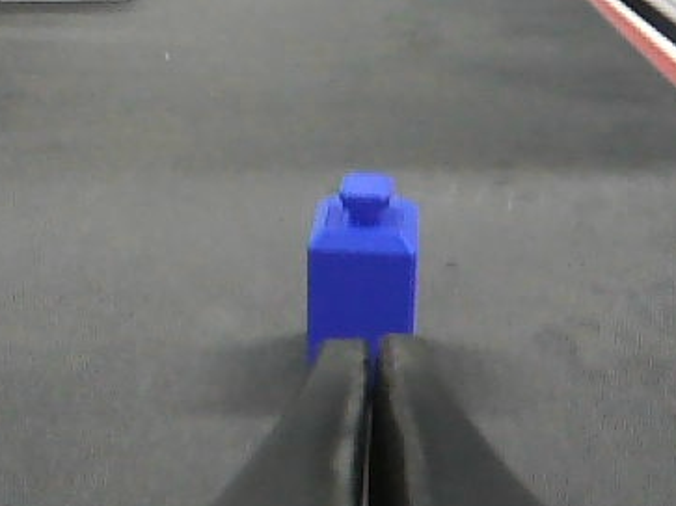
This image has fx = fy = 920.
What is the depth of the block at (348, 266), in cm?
38.5
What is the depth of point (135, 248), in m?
0.530
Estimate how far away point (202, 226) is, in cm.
55.6
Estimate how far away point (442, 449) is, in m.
0.096
